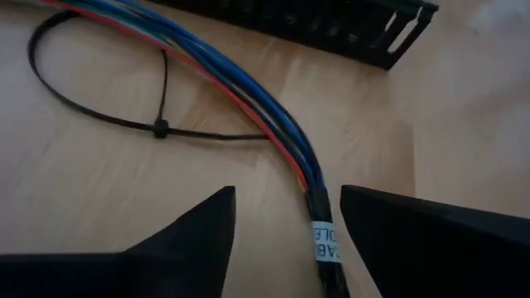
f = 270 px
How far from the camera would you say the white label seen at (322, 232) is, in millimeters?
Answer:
118 millimeters
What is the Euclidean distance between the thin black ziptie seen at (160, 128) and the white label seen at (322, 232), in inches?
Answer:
3.5 inches
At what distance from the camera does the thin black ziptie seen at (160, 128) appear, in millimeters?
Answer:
127 millimeters
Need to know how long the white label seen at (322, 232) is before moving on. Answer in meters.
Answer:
0.017 meters
